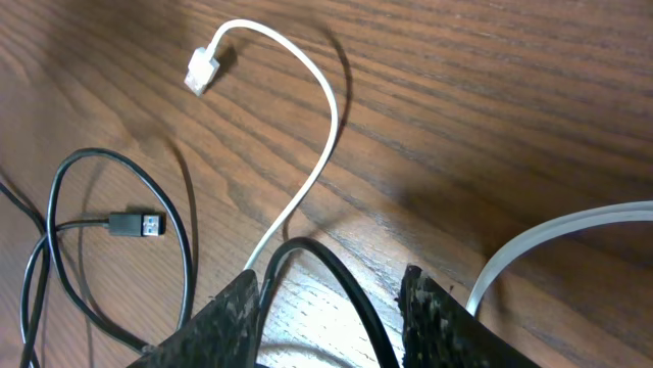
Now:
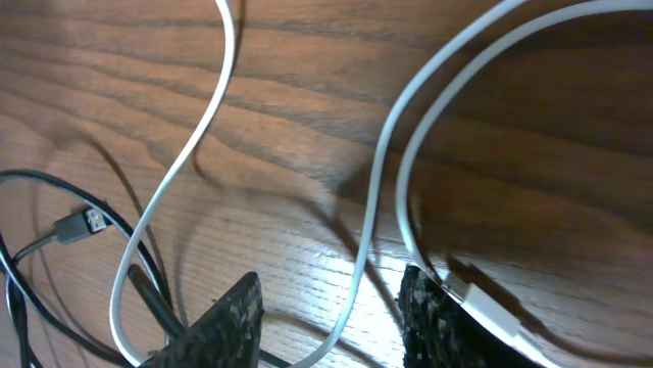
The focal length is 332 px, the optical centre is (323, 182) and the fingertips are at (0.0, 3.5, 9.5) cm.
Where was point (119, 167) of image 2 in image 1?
[193, 188]
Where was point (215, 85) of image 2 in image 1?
[314, 163]
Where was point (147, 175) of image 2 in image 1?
[217, 206]
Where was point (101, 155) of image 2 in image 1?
[181, 173]
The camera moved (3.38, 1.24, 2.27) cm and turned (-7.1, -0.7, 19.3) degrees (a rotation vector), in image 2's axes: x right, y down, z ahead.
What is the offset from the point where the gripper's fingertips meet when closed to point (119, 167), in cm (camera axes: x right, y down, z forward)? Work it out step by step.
In image 1: (193, 188)
Lens distortion: small
Corrected for the turn = (193, 188) rotated by (7.1, 0.7, -19.3) degrees = (200, 189)
Shift in x = 200 − 119 = 81 px
Pixels from centre = 200 − 323 = -123 px
Depth = (focal length × move right − pixels from centre × move ahead) / shift = (332 × 3.38 − (-123) × 2.27) / 81 = (1122.16 − (-279.21)) / 81 = 1401.37 / 81 = 17.3 cm
Right of the camera = (x − centre x) × depth / focal length = (119 − 323) × 17.3 / 332 = -10.6 cm
Down from the camera = (y − centre y) × depth / focal length = (167 − 182) × 17.3 / 332 = -0.8 cm
From the fingertips = (right, down, depth) − fingertips = (-10.6, -0.8, 17.3) − (0.0, 3.5, 9.5) = (-10.6, -4.3, 7.8) cm
Is that point where the fingertips would close? no
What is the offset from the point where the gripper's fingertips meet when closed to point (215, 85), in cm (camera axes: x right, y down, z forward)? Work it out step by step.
In image 1: (314, 163)
Lens distortion: small
Corrected for the turn = (314, 163) rotated by (7.1, 0.7, -19.3) degrees = (305, 125)
Shift in x = 305 − 215 = 90 px
Pixels from centre = 305 − 323 = -18 px
Depth = (focal length × move right − pixels from centre × move ahead) / shift = (332 × 3.38 − (-18) × 2.27) / 90 = (1122.16 − (-40.86)) / 90 = 1163.02 / 90 = 12.9 cm
Right of the camera = (x − centre x) × depth / focal length = (215 − 323) × 12.9 / 332 = -4.2 cm
Down from the camera = (y − centre y) × depth / focal length = (85 − 182) × 12.9 / 332 = -3.8 cm
From the fingertips = (right, down, depth) − fingertips = (-4.2, -3.8, 12.9) − (0.0, 3.5, 9.5) = (-4.2, -7.3, 3.4) cm
Is that point where the fingertips would close? no
